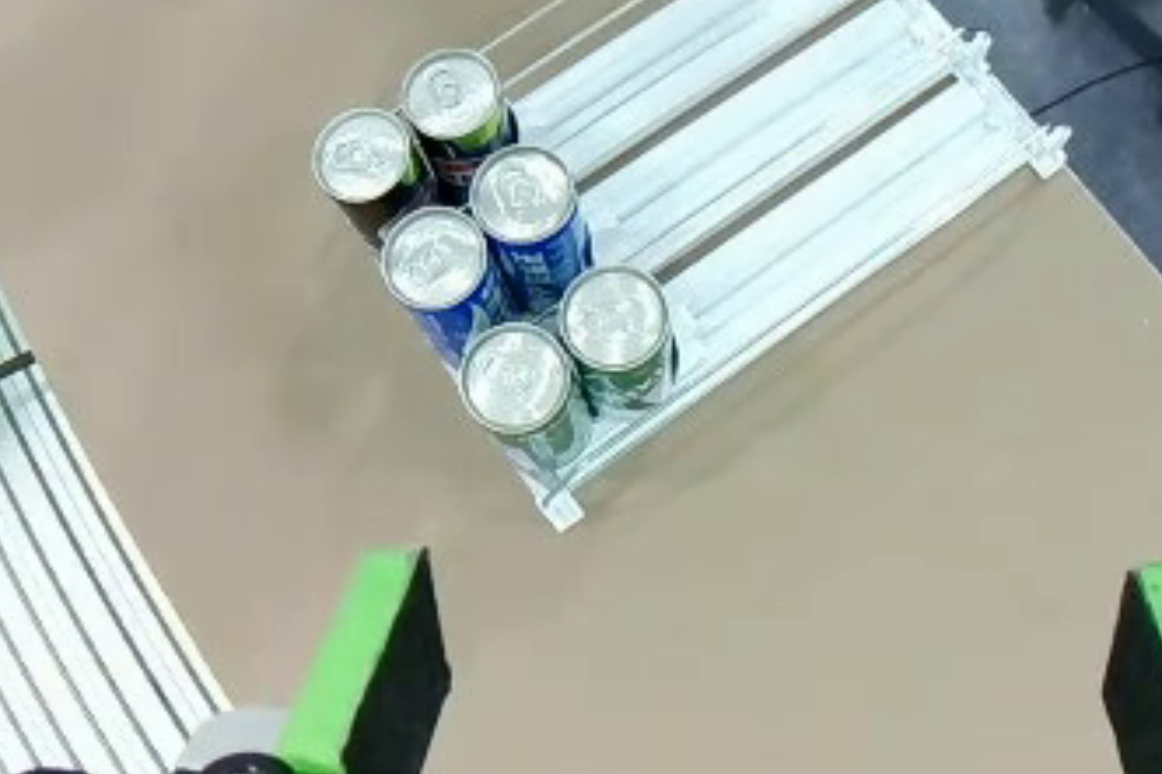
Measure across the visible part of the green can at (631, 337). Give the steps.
True span ≈ 5.1 cm
Opposite edges: (565, 337), (673, 337)
Span in the image = 673 - 565 = 108 px
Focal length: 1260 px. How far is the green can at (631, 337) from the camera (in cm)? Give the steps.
Depth = focal length · true span / span in the image = 1260 · 5.1 / 108 = 59.5 cm
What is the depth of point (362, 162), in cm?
62.0
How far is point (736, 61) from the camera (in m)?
0.779
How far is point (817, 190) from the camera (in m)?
0.754
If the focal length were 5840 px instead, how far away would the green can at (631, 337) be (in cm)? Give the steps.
Depth = focal length · true span / span in the image = 5840 · 5.1 / 108 = 275.8 cm
